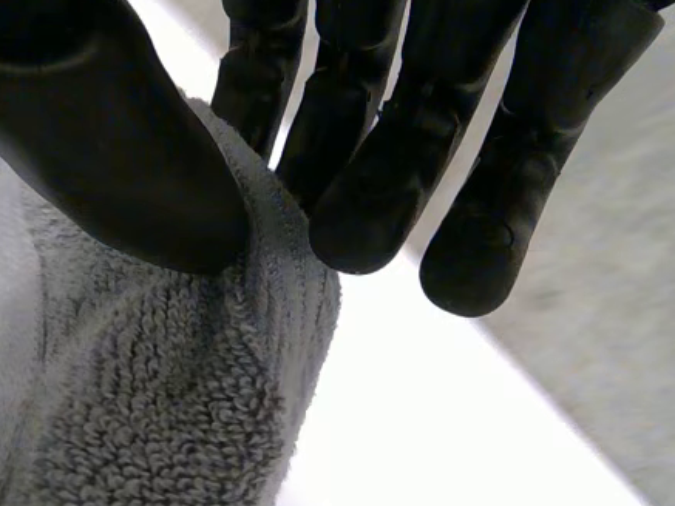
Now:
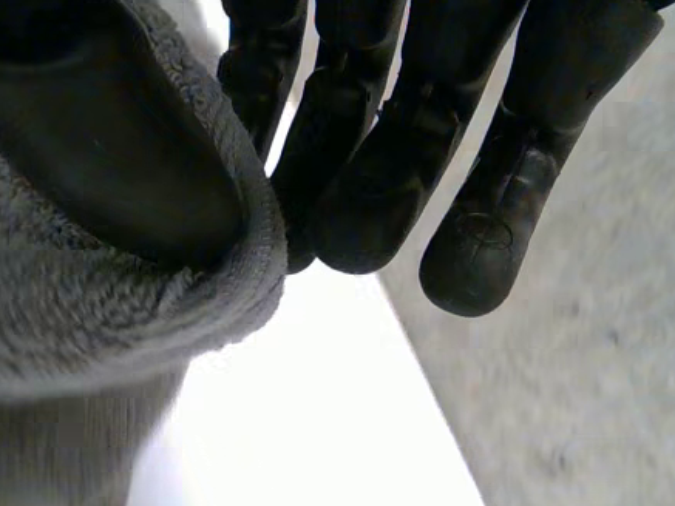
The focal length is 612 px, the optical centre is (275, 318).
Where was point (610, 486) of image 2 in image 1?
[589, 300]
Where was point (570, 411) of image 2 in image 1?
[541, 251]
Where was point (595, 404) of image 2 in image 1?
[558, 239]
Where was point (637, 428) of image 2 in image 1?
[595, 247]
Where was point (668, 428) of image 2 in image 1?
[619, 239]
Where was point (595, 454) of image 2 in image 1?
[570, 279]
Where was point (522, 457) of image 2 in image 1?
[516, 300]
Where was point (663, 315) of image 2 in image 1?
[589, 148]
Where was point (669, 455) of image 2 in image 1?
[626, 260]
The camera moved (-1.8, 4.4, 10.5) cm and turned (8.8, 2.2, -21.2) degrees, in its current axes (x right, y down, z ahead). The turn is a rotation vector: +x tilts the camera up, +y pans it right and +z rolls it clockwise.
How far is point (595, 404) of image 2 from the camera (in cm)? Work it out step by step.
Same point in image 1: (558, 239)
Lens distortion: small
Corrected for the turn = (558, 239) rotated by (-8.8, -2.2, 21.2) degrees = (524, 434)
Parallax in x = 524 − 595 = -71 px
Pixels from centre = 524 − 275 = 249 px
Depth = (focal length × move right − pixels from centre × move ahead) / parallax = (612 × (-1.8) − 249 × 10.5) / (-71) = (-1101.6 − 2614.5) / (-71) = -3716.1 / (-71) = 52.3 cm
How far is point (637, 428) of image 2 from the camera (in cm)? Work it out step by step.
Same point in image 1: (595, 247)
Lens distortion: small
Corrected for the turn = (595, 247) rotated by (-8.8, -2.2, 21.2) degrees = (555, 455)
Parallax in x = 555 − 637 = -82 px
Pixels from centre = 555 − 275 = 280 px
Depth = (focal length × move right − pixels from centre × move ahead) / parallax = (612 × (-1.8) − 280 × 10.5) / (-82) = (-1101.6 − 2940) / (-82) = -4041.6 / (-82) = 49.3 cm
